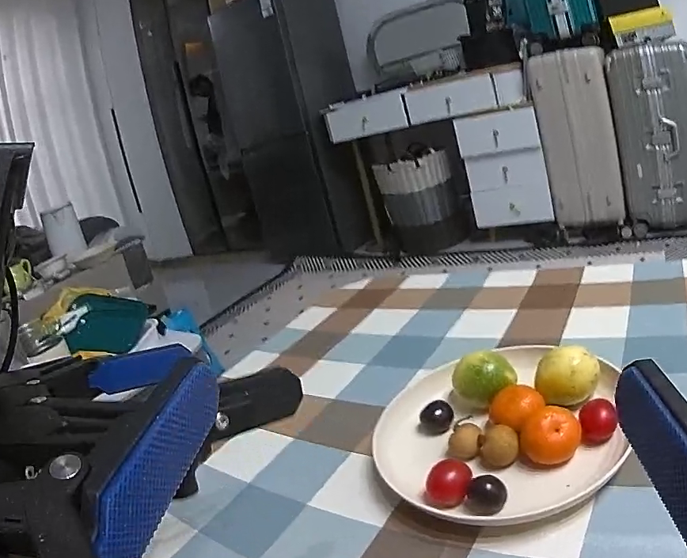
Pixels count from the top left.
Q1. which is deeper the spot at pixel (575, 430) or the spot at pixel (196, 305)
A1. Farther: the spot at pixel (196, 305)

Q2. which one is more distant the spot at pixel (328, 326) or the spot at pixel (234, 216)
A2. The spot at pixel (234, 216).

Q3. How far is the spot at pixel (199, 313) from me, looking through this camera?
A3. It's 274 cm away.

